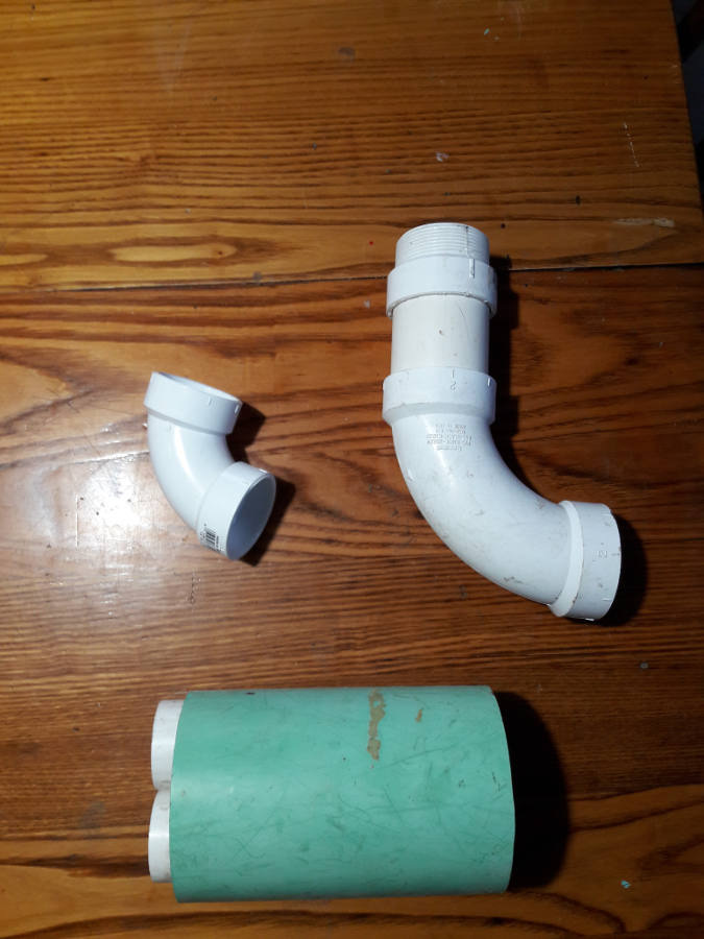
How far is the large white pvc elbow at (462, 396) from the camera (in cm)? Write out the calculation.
Endpoints: (405, 232), (584, 620)
True size ≈ 26.7 cm
Apparent size = √((584 − 405)² + (620 − 232)²) = 427 px
Focal length ≈ 760 px
Depth = focal length × true size / apparent size = 760 × 26.7 / 427 = 47.5 cm
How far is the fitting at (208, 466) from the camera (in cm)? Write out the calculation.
Endpoints: (155, 372), (241, 560)
True size ≈ 12.8 cm
Apparent size = √((241 − 155)² + (560 − 372)²) = 207 px
Depth = focal length × true size / apparent size = 760 × 12.8 / 207 = 47.0 cm
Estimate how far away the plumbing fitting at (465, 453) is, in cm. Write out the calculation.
Endpoints: (405, 232), (584, 620)
True size ≈ 26.7 cm
Apparent size = √((584 − 405)² + (620 − 232)²) = 427 px
Depth = focal length × true size / apparent size = 760 × 26.7 / 427 = 47.5 cm
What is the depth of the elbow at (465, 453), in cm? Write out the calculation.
Endpoints: (405, 232), (584, 620)
True size ≈ 26.7 cm
Apparent size = √((584 − 405)² + (620 − 232)²) = 427 px
Depth = focal length × true size / apparent size = 760 × 26.7 / 427 = 47.5 cm
